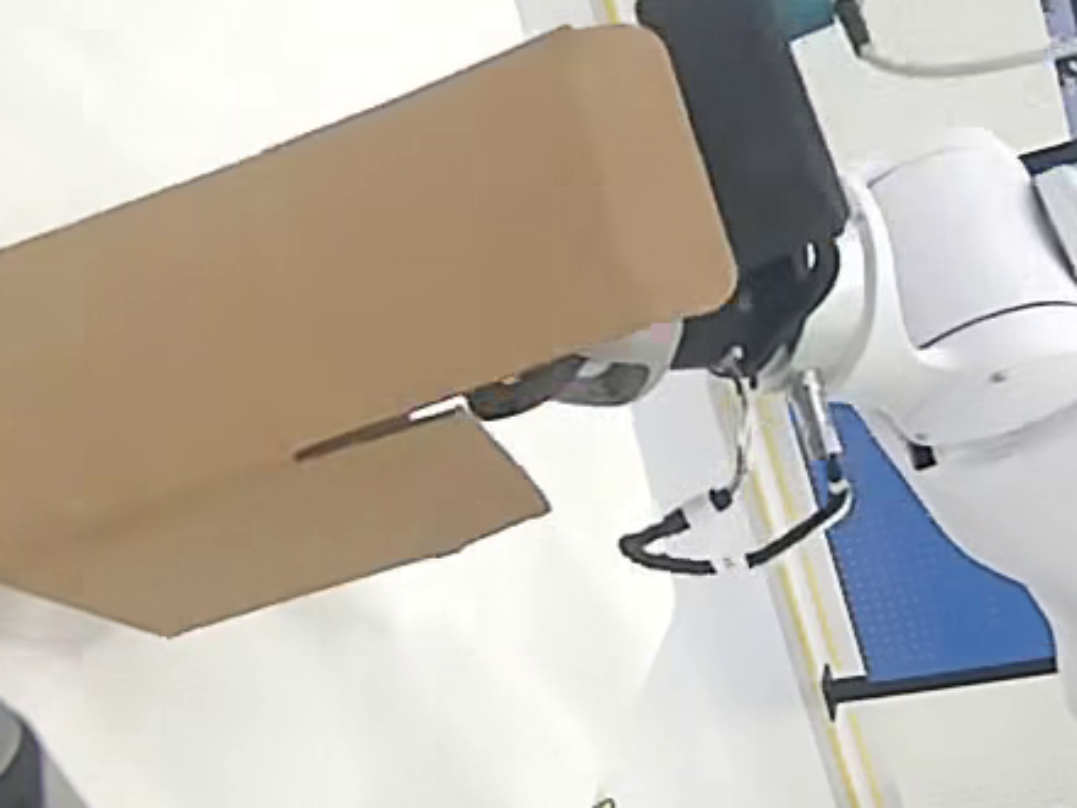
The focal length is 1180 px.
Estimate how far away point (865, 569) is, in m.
3.423
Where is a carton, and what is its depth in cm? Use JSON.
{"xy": [319, 292], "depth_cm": 25.7}
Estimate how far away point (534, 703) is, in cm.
60.8
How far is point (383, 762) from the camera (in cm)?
47.1
